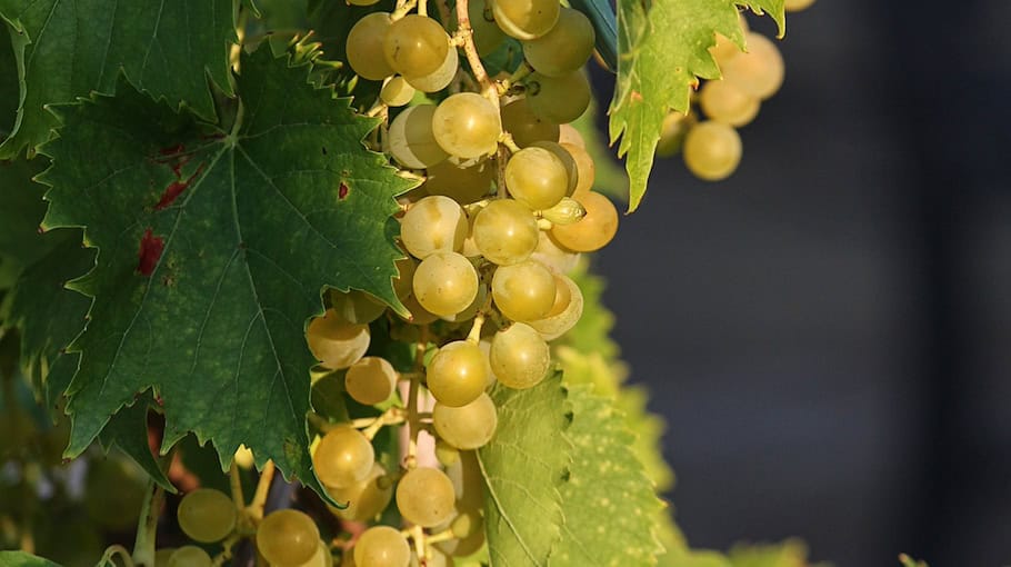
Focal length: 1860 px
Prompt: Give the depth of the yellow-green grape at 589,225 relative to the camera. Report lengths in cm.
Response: 45.2 centimetres.

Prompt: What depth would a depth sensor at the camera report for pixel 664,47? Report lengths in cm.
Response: 41.5 centimetres.

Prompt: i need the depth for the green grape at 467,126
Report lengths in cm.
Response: 41.7 centimetres.

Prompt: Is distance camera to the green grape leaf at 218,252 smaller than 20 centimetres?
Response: Nope.

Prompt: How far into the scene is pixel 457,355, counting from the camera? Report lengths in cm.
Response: 43.4 centimetres.

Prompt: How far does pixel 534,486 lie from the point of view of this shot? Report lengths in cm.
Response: 46.5 centimetres.

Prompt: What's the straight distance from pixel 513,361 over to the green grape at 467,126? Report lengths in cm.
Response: 5.7 centimetres.

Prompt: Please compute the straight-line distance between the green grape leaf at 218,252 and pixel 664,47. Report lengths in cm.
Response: 11.3 centimetres.

